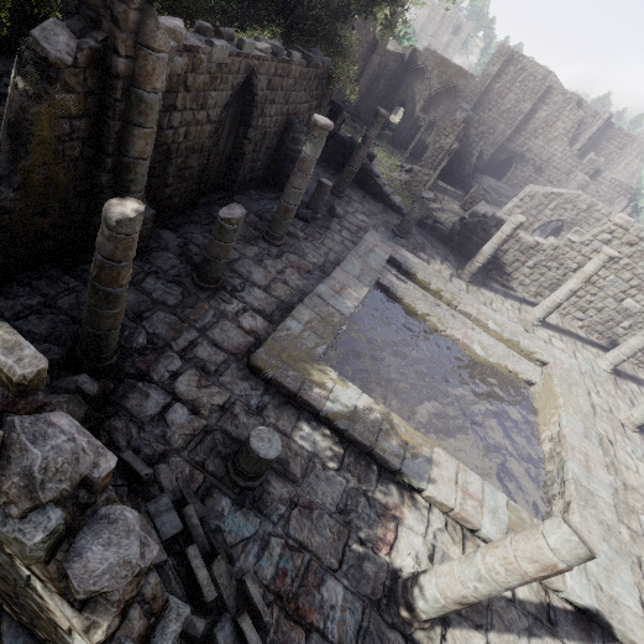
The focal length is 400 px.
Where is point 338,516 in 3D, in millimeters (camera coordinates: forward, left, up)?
(7299, -262, -3460)

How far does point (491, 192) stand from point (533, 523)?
3725cm

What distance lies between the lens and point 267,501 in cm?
687

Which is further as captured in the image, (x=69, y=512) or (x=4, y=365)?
(x=69, y=512)

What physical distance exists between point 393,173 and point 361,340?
25.4 metres

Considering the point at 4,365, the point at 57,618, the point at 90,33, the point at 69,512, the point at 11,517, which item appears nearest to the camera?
the point at 11,517

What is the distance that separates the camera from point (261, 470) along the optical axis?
6.61 metres

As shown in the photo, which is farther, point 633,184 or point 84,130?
point 633,184

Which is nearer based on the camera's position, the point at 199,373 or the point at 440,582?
the point at 440,582

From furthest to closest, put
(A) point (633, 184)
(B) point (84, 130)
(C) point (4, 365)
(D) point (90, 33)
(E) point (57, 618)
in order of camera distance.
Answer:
(A) point (633, 184), (B) point (84, 130), (D) point (90, 33), (E) point (57, 618), (C) point (4, 365)

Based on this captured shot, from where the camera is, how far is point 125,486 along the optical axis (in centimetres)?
575

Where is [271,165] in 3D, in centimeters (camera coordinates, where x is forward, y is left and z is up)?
(1520, 202, 620)

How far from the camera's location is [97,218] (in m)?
7.99

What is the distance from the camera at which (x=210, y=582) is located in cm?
527

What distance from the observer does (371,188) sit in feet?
65.9

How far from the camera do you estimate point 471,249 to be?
65.0 feet

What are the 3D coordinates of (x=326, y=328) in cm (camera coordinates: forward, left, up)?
(1031, -10, -15)

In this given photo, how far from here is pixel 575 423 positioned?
12.8 meters

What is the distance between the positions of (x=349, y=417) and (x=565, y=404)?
28.0 feet

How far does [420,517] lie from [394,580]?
1.45 metres

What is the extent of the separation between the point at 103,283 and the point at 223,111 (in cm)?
673

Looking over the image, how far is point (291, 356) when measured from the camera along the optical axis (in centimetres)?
900

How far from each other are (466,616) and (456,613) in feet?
0.68
